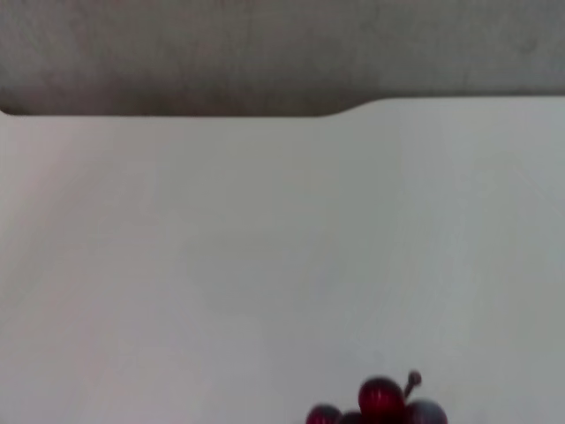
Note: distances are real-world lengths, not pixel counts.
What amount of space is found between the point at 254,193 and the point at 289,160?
39 mm

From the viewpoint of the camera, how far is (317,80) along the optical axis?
1.462 feet

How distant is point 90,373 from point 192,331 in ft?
0.198

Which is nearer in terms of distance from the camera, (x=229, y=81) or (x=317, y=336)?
(x=317, y=336)

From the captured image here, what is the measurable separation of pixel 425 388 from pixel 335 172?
0.543ft

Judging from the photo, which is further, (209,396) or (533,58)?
(533,58)

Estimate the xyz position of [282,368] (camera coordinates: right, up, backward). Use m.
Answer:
(-0.003, -0.083, -0.288)

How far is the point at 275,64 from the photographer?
0.443 meters

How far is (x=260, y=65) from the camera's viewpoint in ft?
1.469

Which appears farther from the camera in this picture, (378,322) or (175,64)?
(175,64)

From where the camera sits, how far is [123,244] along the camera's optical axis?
371 mm

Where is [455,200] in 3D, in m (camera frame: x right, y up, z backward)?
(0.107, 0.008, -0.345)

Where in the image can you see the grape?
(380, 405)

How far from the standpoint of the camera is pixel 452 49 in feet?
1.306

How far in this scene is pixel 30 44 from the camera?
0.488 metres

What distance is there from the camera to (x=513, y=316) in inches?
11.26

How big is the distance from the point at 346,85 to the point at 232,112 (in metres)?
0.111

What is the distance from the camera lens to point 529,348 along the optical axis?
0.273 meters
